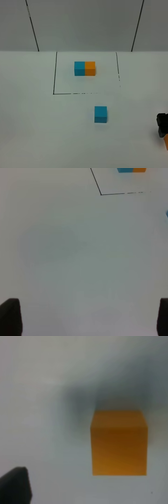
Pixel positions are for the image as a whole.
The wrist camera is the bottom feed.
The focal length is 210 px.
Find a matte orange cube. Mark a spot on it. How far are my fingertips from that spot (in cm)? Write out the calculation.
Where the fingertips would meet: at (115, 475), depth ~ 12.0 cm
Matte orange cube: at (119, 443), depth ~ 14.7 cm
Ahead = object depth - fingertip depth = 14.7 - 12.0 = 2.7 cm
Right of the fingertips ~ 0.4 cm
Down from the fingertips ~ -1.6 cm
Total distance = sqrt(ahead**2 + right**2 + down**2) = sqrt(2.7**2 + 0.4**2 + (-1.6)**2) = 3.2 cm
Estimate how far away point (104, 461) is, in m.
0.152
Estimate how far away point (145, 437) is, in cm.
14.5
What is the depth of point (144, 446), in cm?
14.7
